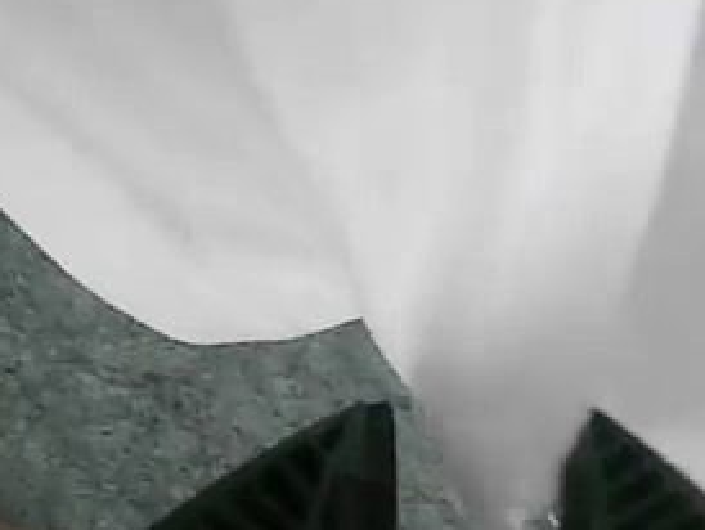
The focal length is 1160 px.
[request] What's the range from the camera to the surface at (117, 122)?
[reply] 15.3 centimetres.
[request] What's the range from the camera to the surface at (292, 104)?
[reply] 14.3 centimetres.
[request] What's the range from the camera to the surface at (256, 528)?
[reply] 11.0 centimetres.
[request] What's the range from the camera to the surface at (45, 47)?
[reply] 14.9 centimetres.
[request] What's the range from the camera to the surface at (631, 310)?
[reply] 14.1 centimetres.
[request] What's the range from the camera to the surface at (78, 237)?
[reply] 16.9 centimetres.
